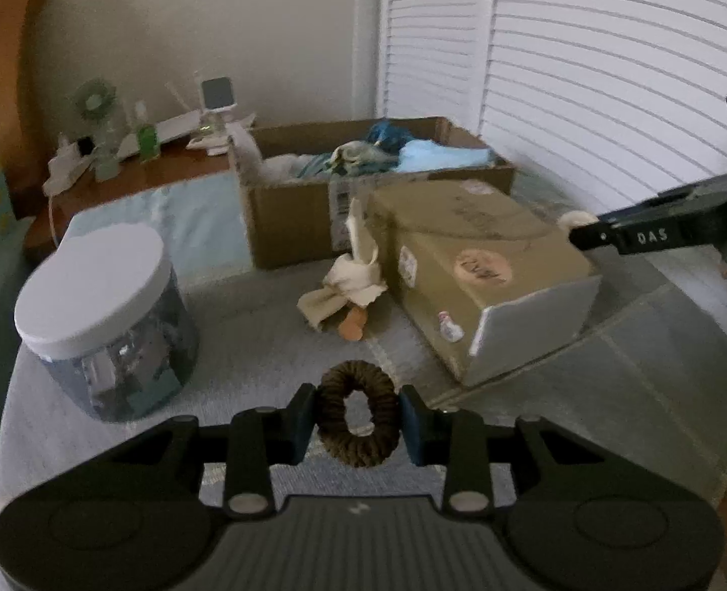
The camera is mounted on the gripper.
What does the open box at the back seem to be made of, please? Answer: Brown cardboard
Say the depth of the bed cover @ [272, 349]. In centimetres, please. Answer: Around 21.1 centimeters.
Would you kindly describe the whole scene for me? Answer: A gripper is holding a dark brown, ring-shaped object above a grey quilted surface. On that surface are a clear tub with a white lid, a knotted cream cloth, a closed box, and an open box with fabric inside. Behind them are a wooden desk with a small fan and bottles, and white louvred doors.
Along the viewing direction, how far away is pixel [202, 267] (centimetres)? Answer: Around 26.9 centimeters.
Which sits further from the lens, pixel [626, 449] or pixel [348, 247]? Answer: Pixel [348, 247] sits farther back.
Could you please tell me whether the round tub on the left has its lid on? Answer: Yes, it does.
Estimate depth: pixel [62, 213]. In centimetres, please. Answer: Approximately 48.0 centimeters.
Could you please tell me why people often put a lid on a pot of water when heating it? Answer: A lid keeps heat and steam in, so the water boils faster and uses less energy.
